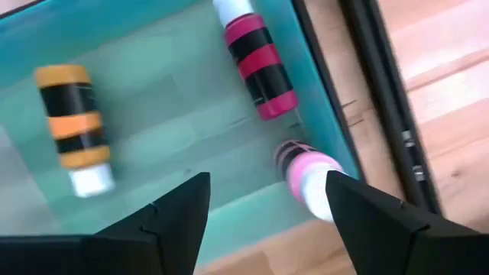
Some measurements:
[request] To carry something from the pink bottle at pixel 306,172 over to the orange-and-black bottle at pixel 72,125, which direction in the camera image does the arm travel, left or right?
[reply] left
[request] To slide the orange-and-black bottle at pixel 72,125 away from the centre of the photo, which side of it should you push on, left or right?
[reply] right
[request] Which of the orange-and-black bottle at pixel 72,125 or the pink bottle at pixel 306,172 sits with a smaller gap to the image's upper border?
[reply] the orange-and-black bottle
